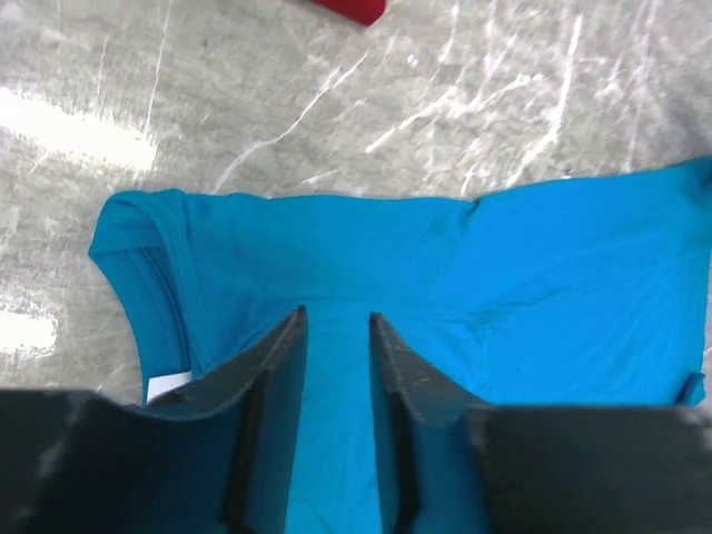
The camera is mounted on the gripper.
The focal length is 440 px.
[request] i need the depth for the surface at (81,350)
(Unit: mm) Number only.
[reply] 210
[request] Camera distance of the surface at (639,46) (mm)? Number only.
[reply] 387
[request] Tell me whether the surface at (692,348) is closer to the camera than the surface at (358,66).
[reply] no
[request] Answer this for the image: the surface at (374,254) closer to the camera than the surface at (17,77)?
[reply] no
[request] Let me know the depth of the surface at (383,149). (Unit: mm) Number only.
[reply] 275
